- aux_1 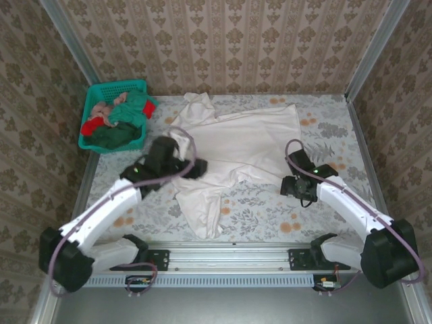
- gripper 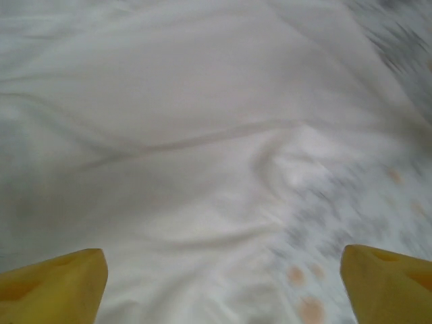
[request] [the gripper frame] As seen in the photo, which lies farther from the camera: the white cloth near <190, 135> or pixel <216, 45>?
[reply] It would be pixel <216, 45>.
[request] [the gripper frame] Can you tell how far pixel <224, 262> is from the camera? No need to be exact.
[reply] Its depth is about 10 in.
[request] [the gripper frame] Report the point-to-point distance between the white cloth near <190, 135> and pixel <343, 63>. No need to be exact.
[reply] My estimate is 11 in.
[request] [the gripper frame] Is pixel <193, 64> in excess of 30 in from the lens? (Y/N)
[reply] N.
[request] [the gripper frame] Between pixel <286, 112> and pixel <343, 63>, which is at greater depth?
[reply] Pixel <343, 63> is further away.
